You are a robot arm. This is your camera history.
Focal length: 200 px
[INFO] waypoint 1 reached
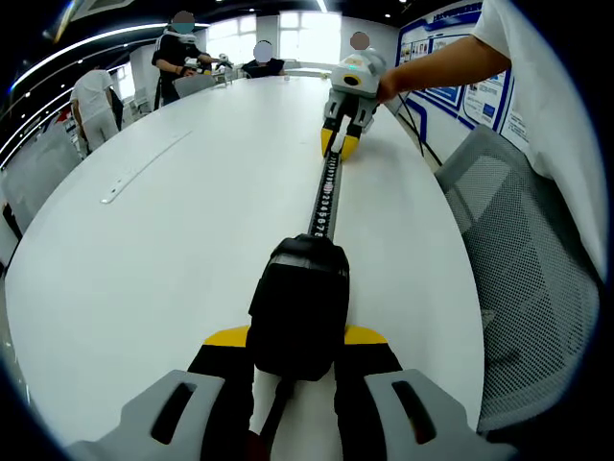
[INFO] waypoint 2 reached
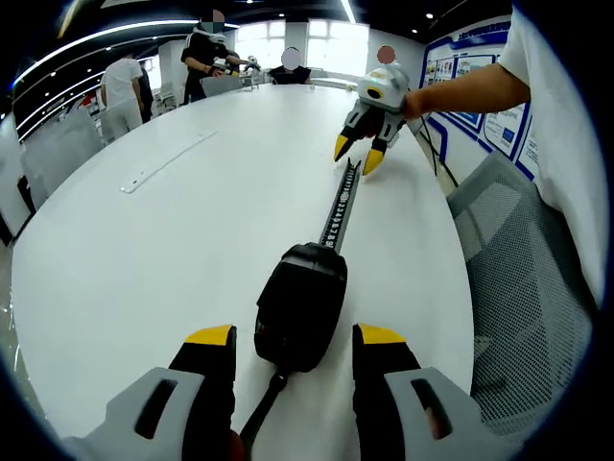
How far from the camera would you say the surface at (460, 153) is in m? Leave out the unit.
1.832
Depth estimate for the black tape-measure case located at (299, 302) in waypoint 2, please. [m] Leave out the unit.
0.099
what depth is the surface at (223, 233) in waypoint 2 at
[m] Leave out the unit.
0.239
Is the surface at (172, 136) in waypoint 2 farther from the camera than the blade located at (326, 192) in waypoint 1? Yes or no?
yes
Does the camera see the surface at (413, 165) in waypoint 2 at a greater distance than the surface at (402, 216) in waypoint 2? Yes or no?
yes
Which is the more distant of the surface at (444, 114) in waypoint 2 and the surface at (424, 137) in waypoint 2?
surface at (424, 137) in waypoint 2
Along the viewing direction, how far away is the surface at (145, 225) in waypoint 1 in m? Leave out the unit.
0.220
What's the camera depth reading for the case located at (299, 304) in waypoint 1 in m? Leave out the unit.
0.081
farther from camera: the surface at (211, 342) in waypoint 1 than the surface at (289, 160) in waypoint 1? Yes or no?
no
